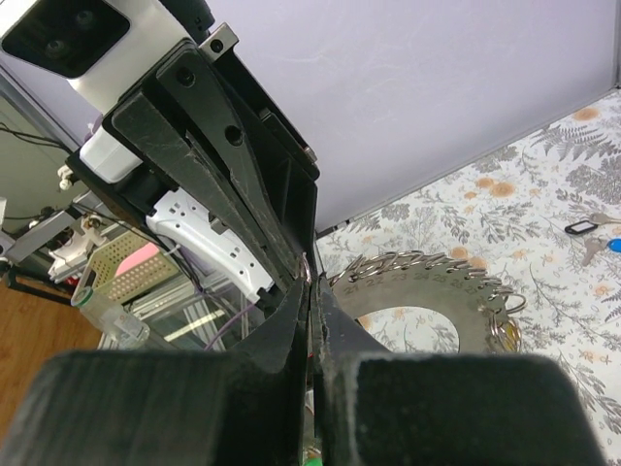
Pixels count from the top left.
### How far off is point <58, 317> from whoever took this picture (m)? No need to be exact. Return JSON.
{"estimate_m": 2.12}

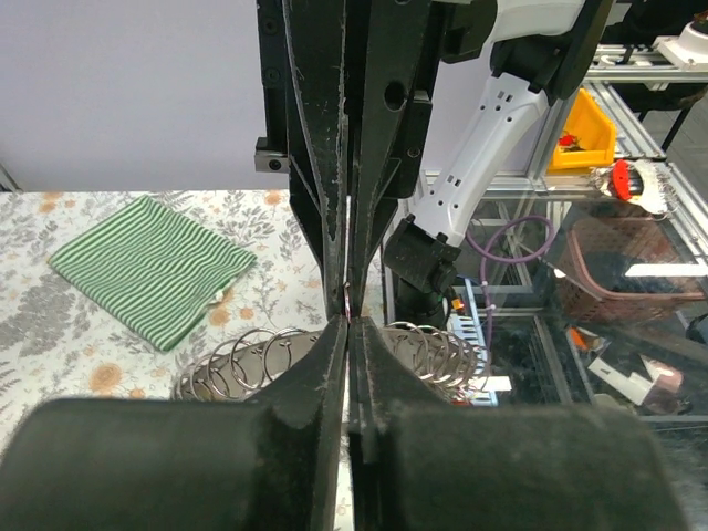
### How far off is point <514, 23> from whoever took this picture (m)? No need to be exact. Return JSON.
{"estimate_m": 0.36}

